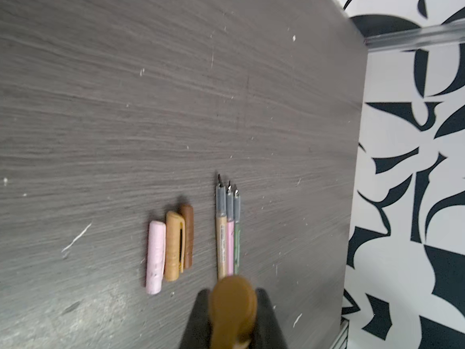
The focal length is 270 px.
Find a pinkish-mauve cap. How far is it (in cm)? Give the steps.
Location: (157, 229)
Edges: (153, 294), (158, 221)
Apparent size = sqrt((158 - 153)^2 + (294 - 221)^2) = 73 px
True size ≈ 5.9 cm
Depth = focal length * true size / apparent size = 270 * 5.9 / 73 = 21.8 cm
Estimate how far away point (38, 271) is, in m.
0.172
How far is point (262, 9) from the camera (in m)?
0.333
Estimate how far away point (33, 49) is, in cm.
16.1
